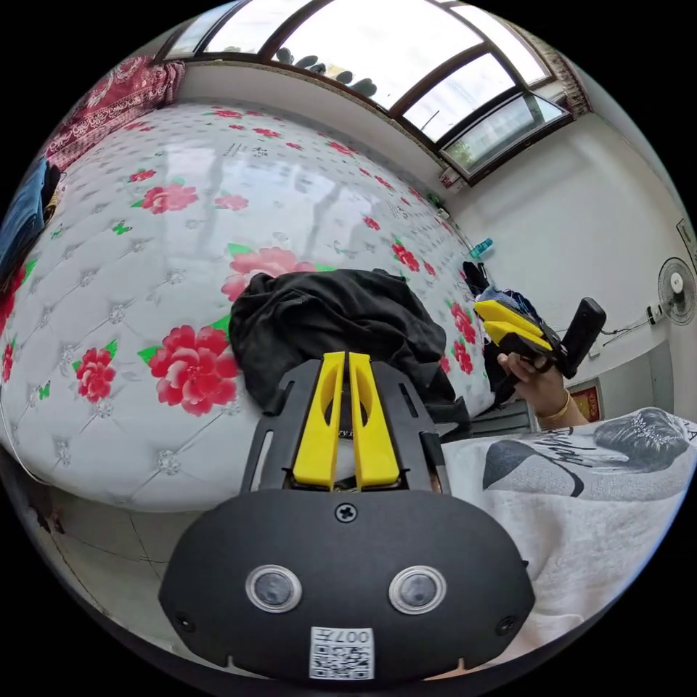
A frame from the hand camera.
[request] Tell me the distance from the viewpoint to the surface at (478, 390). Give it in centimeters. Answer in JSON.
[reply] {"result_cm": 65.6}
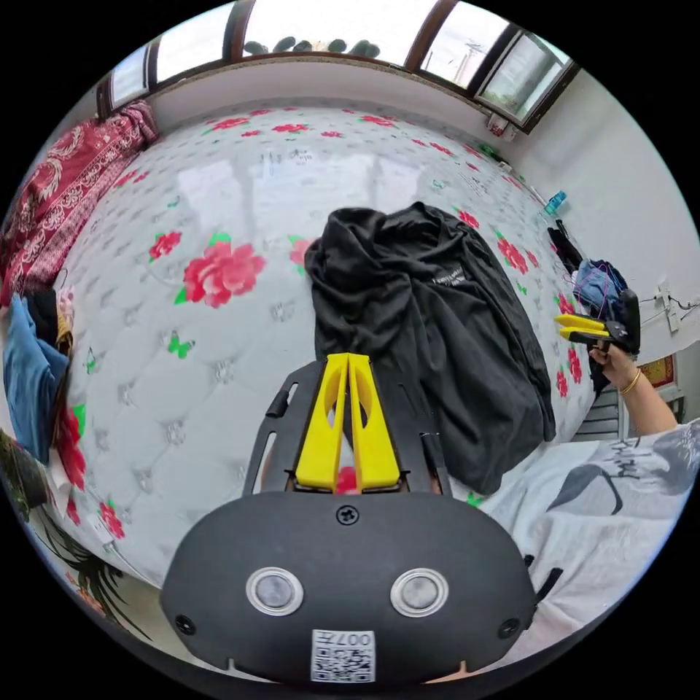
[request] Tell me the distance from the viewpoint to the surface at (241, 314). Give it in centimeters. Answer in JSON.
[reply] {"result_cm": 26.7}
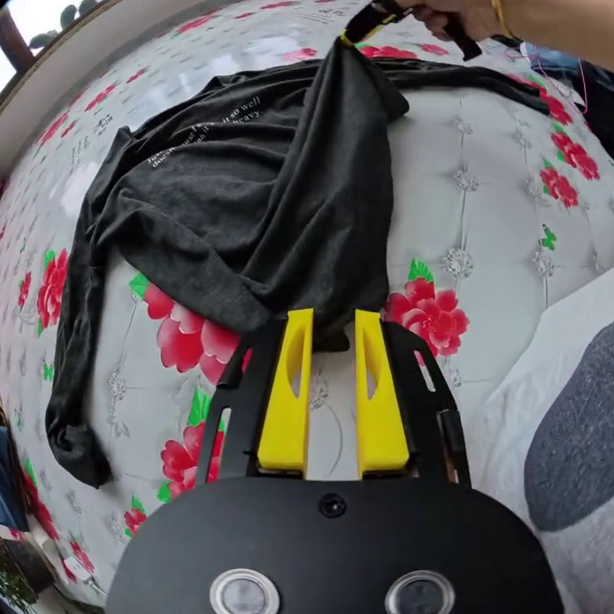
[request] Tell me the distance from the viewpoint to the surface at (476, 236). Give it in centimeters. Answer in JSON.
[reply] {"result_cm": 21.6}
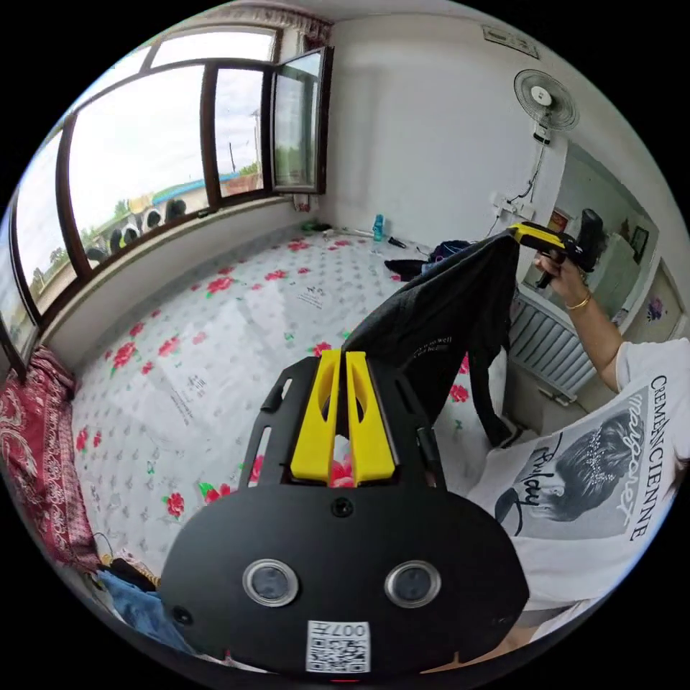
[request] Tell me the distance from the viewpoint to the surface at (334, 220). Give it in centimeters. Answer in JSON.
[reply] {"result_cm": 182.1}
